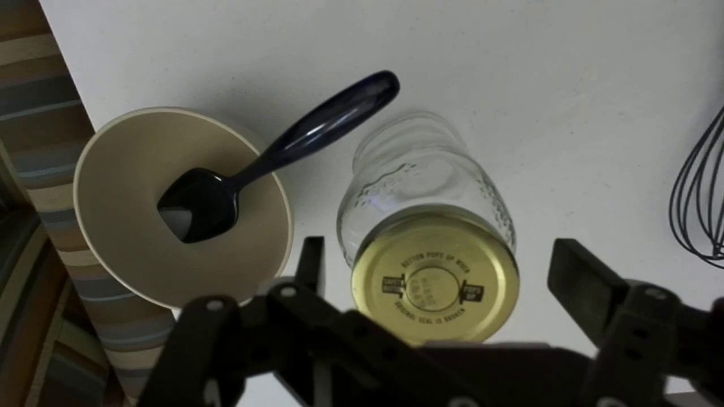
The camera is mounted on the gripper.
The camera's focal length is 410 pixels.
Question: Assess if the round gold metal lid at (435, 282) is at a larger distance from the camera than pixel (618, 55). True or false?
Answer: false

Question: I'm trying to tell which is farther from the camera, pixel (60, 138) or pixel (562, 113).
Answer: pixel (60, 138)

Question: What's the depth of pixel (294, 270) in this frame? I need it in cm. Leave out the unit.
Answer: 36.1

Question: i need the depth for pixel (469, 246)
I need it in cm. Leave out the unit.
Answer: 15.2

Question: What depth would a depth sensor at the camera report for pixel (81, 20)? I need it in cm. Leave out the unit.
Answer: 29.8

